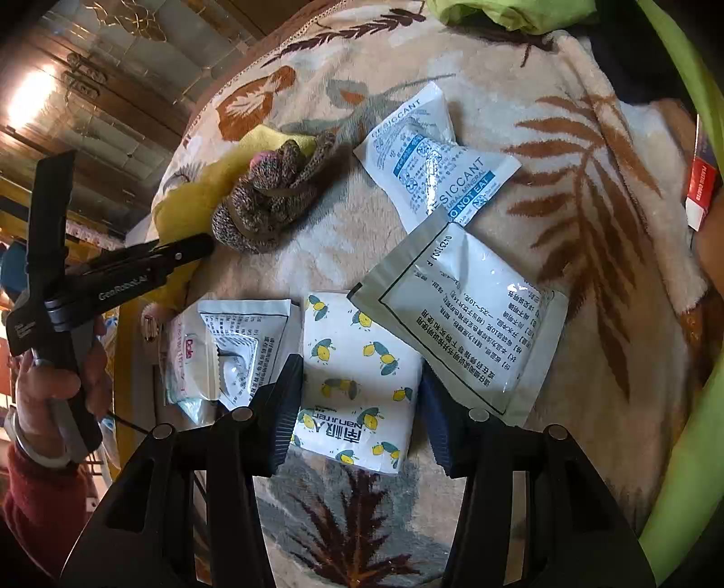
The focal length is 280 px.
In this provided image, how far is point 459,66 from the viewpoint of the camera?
0.140 metres

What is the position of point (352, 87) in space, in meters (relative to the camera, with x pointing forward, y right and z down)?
(0.181, -0.006, -0.171)

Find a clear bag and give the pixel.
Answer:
(226, 348)

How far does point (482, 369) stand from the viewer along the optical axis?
9.9 centimetres

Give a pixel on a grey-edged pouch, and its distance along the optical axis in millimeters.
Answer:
(461, 317), 103 millimeters

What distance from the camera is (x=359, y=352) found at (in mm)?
109

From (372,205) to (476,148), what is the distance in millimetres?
67

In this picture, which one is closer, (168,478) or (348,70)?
(168,478)

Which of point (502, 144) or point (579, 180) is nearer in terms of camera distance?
point (579, 180)

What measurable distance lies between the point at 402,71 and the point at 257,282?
0.624ft

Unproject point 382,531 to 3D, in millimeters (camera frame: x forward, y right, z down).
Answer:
(105, 12, 122)

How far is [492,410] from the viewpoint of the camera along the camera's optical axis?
9.6cm

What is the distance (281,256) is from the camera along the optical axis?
0.165 meters

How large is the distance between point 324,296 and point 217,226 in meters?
0.078

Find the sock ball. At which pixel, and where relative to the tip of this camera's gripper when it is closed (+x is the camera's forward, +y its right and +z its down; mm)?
(271,199), offset (12, -49, -89)

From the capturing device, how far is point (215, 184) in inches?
6.67

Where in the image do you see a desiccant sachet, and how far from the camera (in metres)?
[434,168], 0.112 metres

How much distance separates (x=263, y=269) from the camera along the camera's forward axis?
0.550 ft

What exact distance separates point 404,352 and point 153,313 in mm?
217

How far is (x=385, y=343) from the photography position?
0.107 m

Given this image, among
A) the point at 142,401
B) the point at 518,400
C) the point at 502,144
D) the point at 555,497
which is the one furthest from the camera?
the point at 142,401
